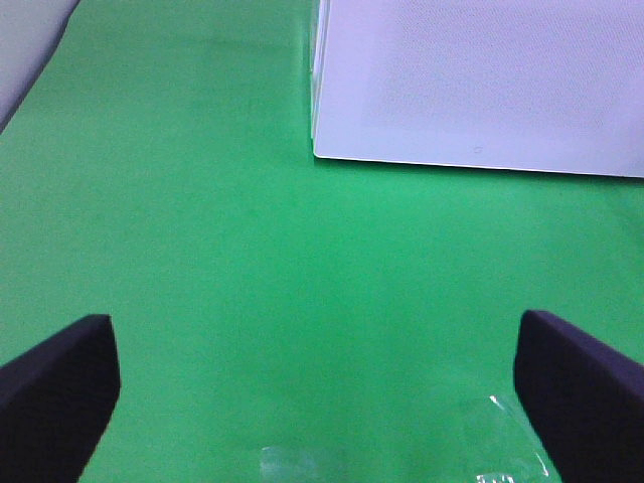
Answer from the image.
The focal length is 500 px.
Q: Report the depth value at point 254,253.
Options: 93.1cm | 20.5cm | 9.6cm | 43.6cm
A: 43.6cm
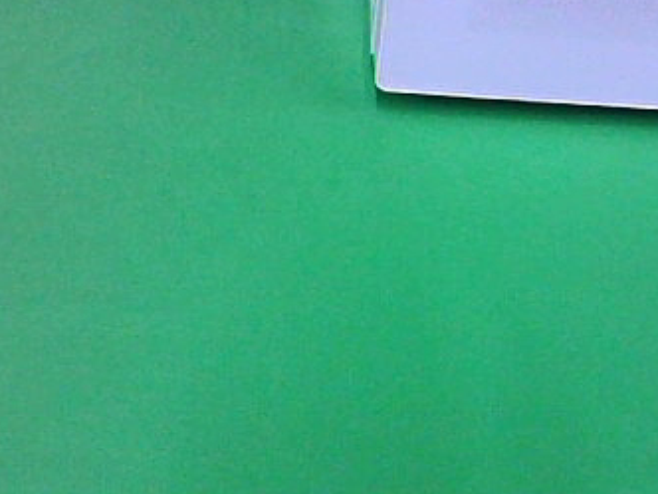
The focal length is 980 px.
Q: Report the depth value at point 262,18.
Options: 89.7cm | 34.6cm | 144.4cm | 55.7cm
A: 55.7cm
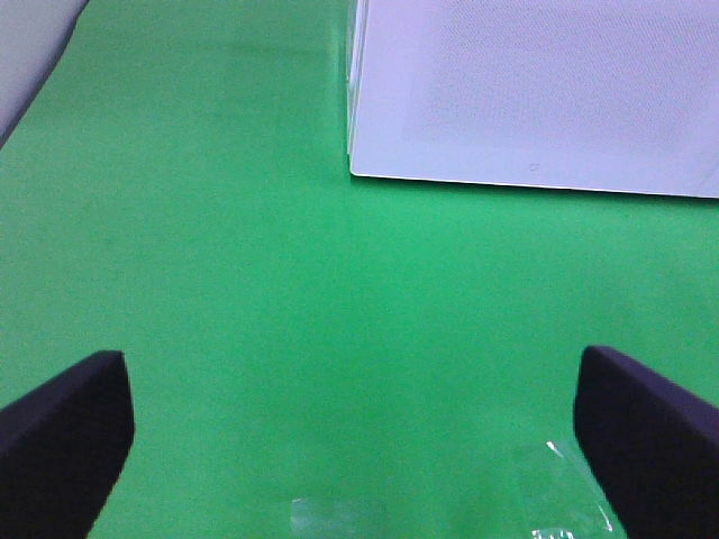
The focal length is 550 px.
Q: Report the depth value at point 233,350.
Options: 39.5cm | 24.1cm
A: 39.5cm
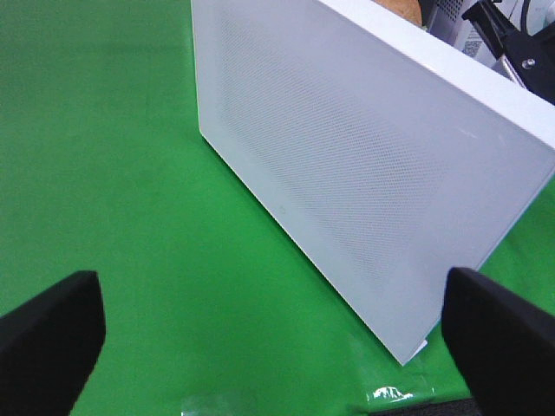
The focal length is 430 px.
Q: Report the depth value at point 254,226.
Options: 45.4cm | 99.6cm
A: 45.4cm
